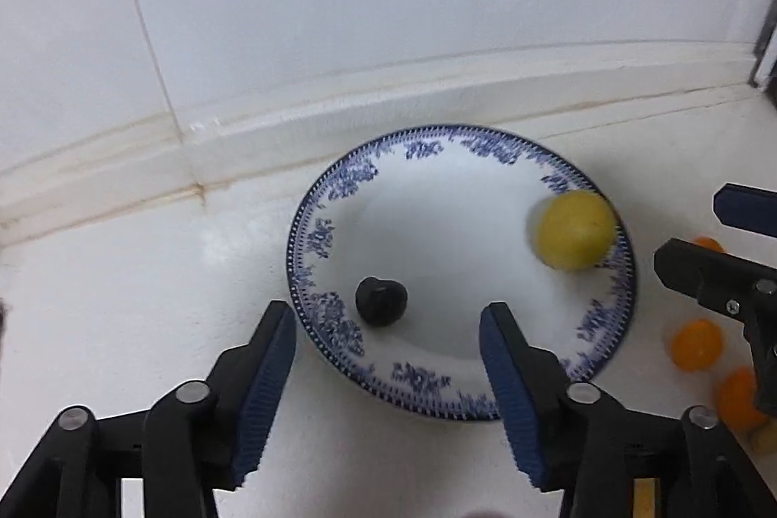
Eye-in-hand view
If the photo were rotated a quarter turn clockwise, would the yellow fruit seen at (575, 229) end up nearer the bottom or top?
bottom
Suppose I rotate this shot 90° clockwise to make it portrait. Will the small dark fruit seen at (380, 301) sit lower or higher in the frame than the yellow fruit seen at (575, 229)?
higher
